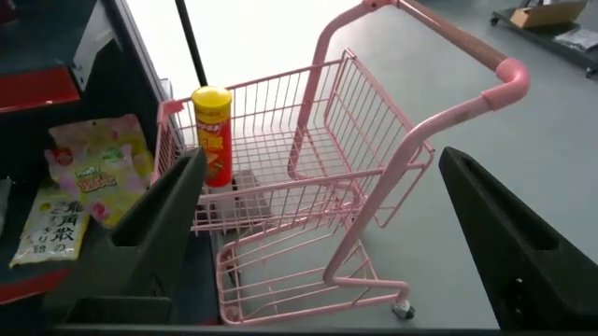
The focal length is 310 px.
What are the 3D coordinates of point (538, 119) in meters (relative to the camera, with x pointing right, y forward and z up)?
(1.432, 1.807, 0.291)

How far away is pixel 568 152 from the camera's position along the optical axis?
5.324ft

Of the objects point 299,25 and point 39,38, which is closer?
point 39,38

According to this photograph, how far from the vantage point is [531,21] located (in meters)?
2.370

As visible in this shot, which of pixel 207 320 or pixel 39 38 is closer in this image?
pixel 39 38

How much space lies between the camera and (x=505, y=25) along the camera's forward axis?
2.619 metres

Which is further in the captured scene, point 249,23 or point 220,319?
point 249,23

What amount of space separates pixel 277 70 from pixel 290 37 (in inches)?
19.65

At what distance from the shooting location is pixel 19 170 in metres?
0.778

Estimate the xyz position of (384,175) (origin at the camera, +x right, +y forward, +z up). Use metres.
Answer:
(0.134, 0.473, -0.012)

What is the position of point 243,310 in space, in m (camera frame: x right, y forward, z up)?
(-0.175, 0.999, -0.465)

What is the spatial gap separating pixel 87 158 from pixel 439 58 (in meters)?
2.386

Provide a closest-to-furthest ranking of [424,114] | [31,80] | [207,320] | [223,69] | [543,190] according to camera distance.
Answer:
[31,80]
[207,320]
[543,190]
[424,114]
[223,69]

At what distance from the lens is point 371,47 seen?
2433 millimetres

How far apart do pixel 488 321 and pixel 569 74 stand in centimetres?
201.6

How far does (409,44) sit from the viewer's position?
2.446 meters

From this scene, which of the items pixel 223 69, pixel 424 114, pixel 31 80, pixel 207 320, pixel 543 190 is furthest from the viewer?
pixel 223 69

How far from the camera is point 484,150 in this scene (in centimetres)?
163.7

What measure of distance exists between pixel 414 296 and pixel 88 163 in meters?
1.085

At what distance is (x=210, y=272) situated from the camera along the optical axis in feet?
3.369

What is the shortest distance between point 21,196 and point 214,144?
583 millimetres

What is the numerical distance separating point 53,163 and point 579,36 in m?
3.244

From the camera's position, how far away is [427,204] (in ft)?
4.463
